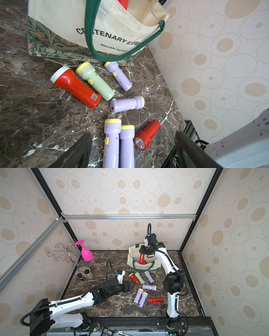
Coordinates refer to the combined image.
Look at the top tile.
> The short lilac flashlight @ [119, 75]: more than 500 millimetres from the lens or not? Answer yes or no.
no
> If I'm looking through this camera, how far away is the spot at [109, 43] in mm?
220 millimetres
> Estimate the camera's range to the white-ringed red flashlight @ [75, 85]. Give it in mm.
231 millimetres
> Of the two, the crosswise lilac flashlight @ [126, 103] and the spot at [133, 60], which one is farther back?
the spot at [133, 60]
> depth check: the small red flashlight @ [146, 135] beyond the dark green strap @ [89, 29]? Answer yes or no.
yes
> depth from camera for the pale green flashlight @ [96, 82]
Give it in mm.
268 millimetres
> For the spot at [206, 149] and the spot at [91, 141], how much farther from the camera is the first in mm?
195 millimetres
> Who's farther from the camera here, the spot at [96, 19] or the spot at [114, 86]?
the spot at [114, 86]
